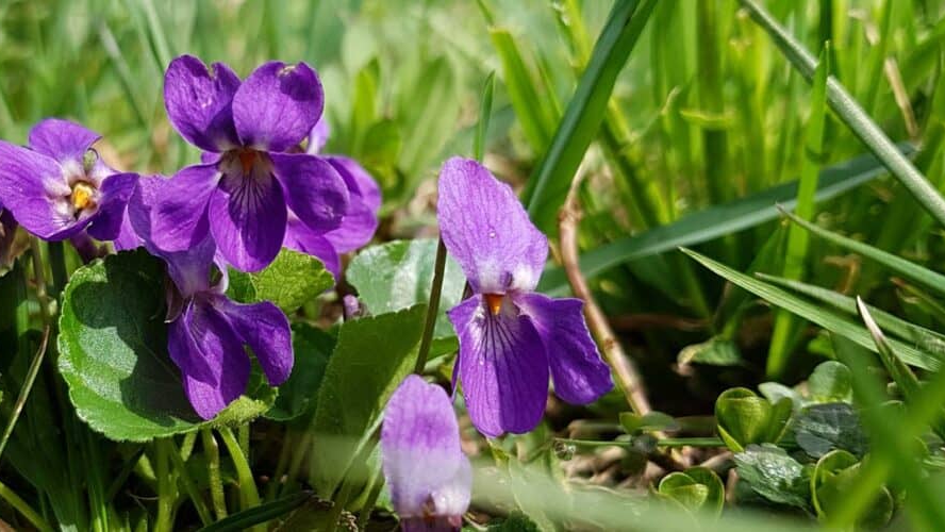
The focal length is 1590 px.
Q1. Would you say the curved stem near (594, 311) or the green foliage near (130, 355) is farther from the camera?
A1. the curved stem

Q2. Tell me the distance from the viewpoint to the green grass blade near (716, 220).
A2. 0.141 meters

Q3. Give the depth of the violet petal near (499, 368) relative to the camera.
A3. 0.108 meters

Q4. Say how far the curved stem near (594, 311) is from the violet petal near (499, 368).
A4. 0.038 meters

